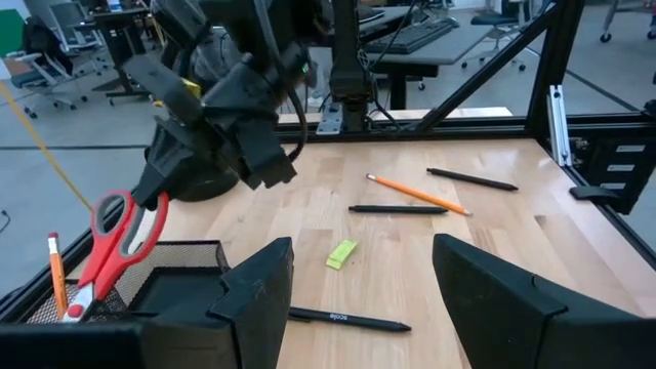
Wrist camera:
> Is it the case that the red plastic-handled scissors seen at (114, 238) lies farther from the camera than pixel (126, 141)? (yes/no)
no
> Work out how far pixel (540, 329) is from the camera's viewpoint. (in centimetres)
5.9 centimetres
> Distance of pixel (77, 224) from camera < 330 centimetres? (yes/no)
yes
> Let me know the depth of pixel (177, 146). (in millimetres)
284 millimetres
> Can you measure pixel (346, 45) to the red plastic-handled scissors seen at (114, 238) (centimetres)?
48.1 centimetres
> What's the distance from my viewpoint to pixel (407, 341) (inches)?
12.8 inches
